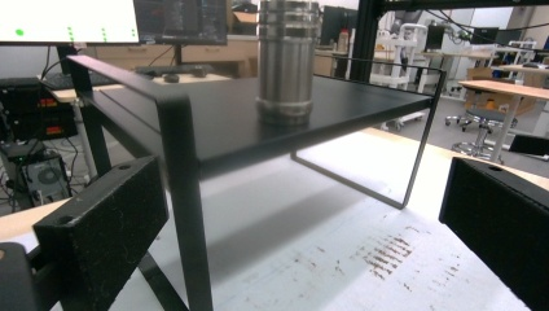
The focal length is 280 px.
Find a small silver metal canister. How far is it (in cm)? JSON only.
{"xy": [289, 17], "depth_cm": 17.0}
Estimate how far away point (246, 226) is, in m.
0.33
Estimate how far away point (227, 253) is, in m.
0.29
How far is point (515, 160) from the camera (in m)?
2.25
